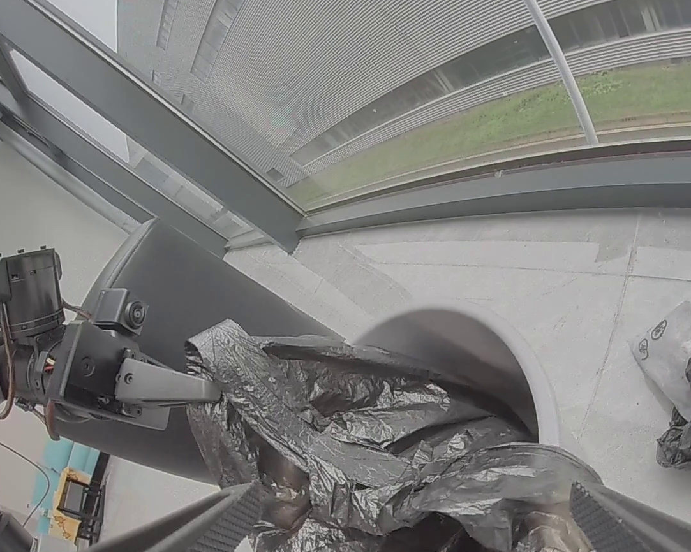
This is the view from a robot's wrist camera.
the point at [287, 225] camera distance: 1.30 m
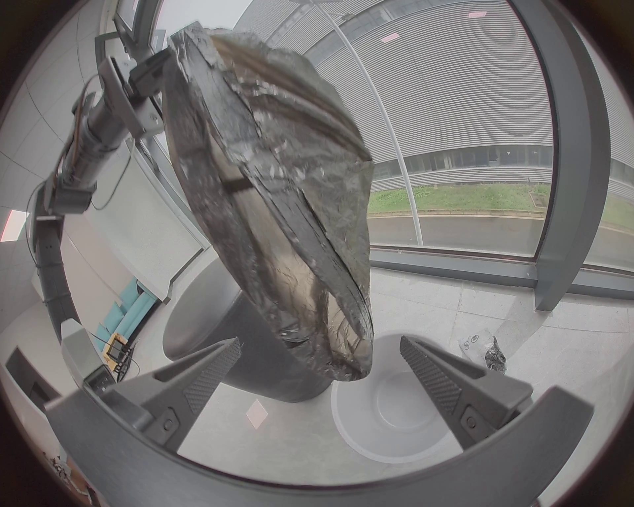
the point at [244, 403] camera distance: 0.52 m
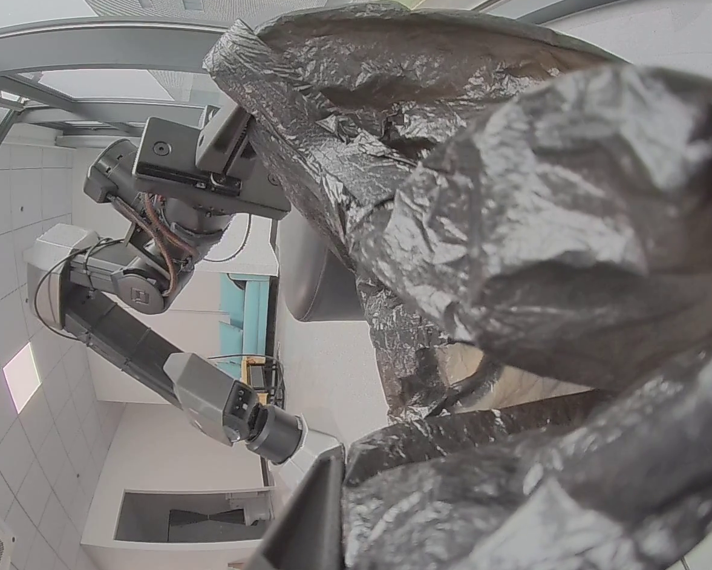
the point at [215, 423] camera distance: 0.42 m
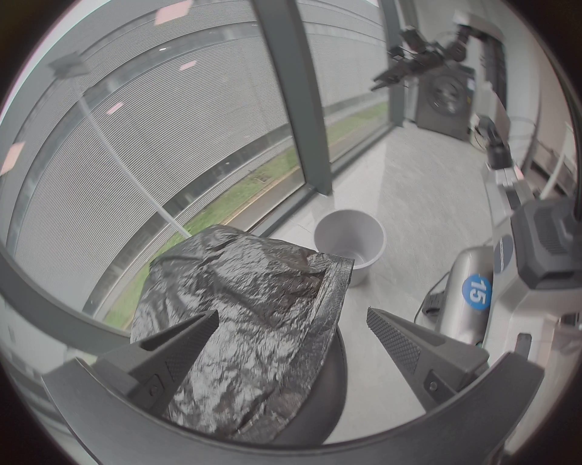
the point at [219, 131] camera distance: 0.50 m
